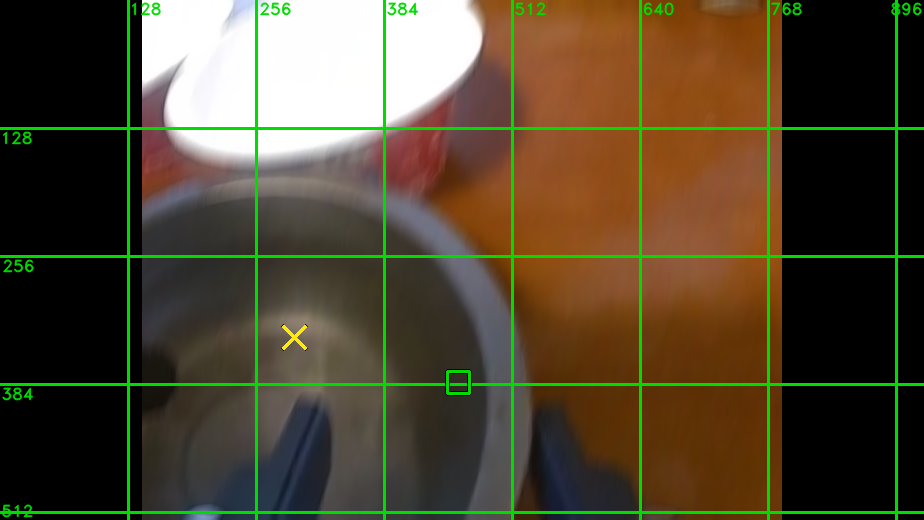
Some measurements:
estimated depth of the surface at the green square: 0.126 m
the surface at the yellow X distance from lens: 0.162 m
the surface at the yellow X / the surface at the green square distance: 0.060 m
